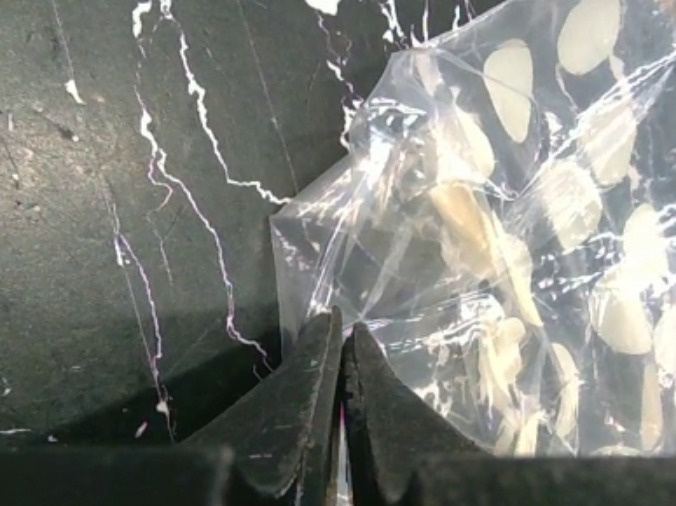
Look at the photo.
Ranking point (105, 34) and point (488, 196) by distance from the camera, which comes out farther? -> Point (488, 196).
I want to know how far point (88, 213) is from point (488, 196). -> Around 10.2 centimeters.
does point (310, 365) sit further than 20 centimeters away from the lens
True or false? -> False.
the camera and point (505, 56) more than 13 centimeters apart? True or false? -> True.
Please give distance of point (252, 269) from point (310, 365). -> Around 3.4 centimeters.
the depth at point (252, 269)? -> Around 14.1 centimeters.
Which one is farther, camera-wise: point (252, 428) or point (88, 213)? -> Point (88, 213).
